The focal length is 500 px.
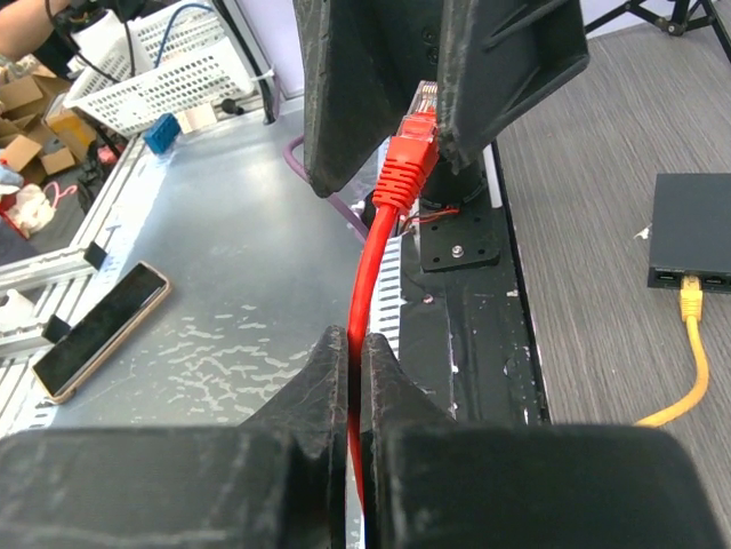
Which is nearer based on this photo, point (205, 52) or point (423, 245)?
point (423, 245)

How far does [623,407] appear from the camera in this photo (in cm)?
32.1

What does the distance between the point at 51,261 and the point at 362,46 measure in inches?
24.65

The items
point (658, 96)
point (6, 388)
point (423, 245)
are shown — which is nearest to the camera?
point (423, 245)

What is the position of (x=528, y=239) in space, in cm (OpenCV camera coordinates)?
(14.3, -3.1, 43.4)

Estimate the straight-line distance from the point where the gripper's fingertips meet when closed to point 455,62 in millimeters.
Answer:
82

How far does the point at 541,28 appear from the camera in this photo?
16.6cm

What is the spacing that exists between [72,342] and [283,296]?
25.0cm

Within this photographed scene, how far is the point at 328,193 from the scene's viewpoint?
16.1 centimetres

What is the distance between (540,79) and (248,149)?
58.8cm

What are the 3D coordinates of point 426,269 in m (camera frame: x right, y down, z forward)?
(0.054, -0.004, 0.440)

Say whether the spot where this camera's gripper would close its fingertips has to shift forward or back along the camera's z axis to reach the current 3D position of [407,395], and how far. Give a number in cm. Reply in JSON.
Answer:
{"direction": "back", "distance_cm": 5.8}

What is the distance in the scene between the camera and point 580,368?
0.347 meters

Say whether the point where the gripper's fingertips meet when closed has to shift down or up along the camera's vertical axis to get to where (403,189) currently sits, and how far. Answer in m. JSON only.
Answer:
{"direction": "up", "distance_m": 0.044}

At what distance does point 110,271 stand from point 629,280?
0.582 metres

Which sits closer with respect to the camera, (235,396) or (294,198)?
(235,396)

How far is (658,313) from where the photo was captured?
0.352 m

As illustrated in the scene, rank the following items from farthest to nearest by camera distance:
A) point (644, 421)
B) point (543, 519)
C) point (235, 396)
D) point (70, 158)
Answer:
1. point (70, 158)
2. point (235, 396)
3. point (644, 421)
4. point (543, 519)

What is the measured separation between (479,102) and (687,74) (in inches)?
19.17

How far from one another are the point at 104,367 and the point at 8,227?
6.739 ft

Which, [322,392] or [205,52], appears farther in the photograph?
[205,52]

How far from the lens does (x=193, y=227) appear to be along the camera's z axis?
2.040 feet

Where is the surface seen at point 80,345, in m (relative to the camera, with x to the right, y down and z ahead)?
(-0.306, 0.077, 0.528)

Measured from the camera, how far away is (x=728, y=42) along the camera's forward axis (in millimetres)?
481

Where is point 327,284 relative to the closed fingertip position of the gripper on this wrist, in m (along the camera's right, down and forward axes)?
(-0.035, -0.010, 0.331)

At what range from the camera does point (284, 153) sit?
0.631m

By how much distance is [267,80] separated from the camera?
714 millimetres
